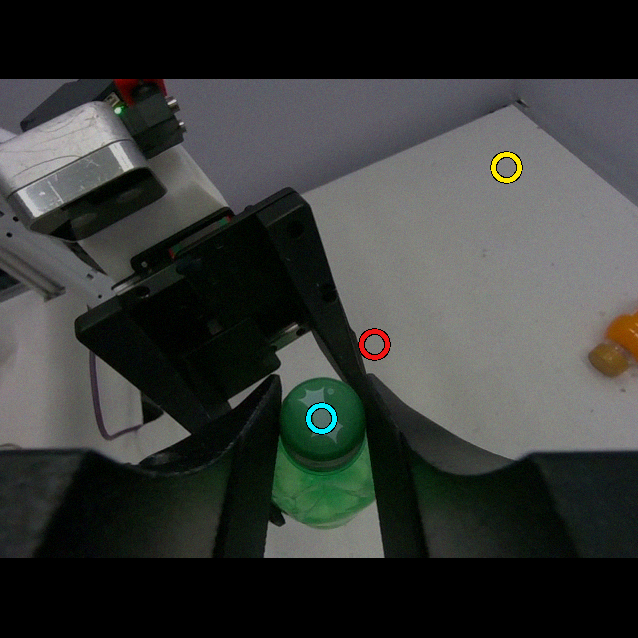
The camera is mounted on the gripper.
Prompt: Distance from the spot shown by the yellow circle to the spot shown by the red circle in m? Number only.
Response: 0.419

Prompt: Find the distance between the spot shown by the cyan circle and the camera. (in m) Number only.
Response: 0.129

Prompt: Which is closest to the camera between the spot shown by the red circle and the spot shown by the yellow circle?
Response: spot shown by the red circle

